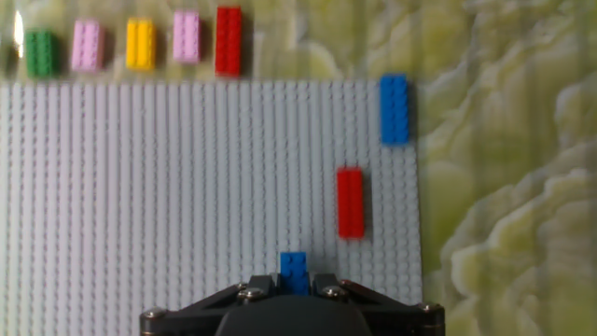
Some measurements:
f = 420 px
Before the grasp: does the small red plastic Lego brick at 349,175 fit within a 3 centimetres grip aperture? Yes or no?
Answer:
Yes
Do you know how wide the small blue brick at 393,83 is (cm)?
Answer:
1.7 centimetres
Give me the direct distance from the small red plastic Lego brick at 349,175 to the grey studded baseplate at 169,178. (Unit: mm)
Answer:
120 millimetres
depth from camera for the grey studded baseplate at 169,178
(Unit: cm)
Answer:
28.3 centimetres
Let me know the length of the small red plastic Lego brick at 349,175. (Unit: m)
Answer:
0.046 metres
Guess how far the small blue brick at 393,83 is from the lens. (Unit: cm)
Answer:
28.1 centimetres
